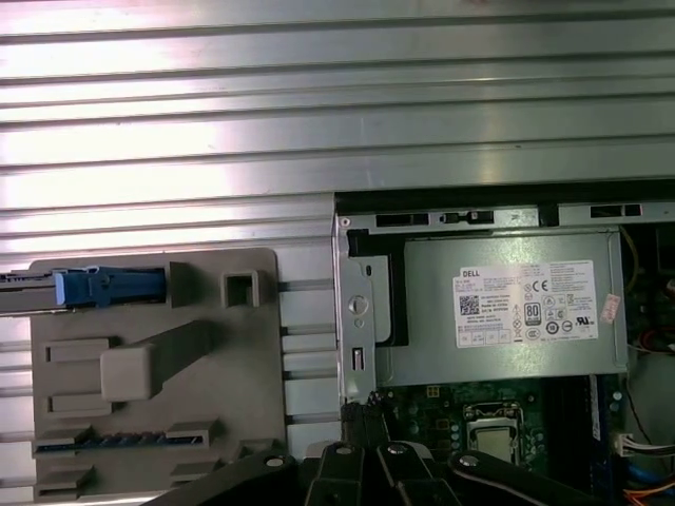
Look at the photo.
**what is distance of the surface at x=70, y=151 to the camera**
37.7 cm.

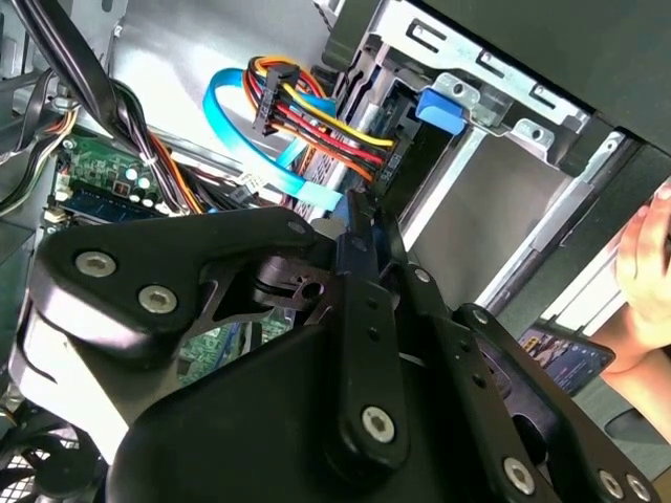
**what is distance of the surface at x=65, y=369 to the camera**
6.9 cm.

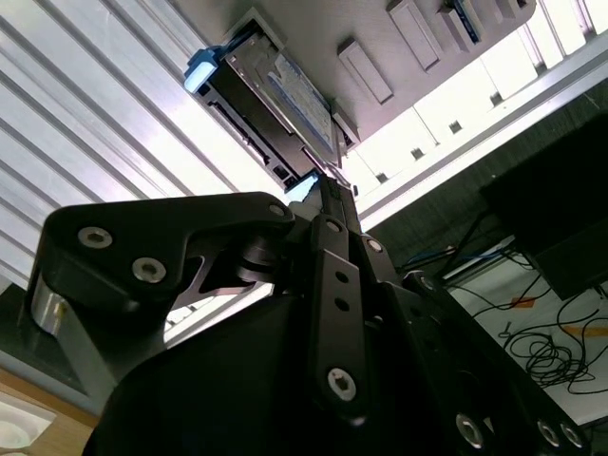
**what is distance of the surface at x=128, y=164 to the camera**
36.1 cm.

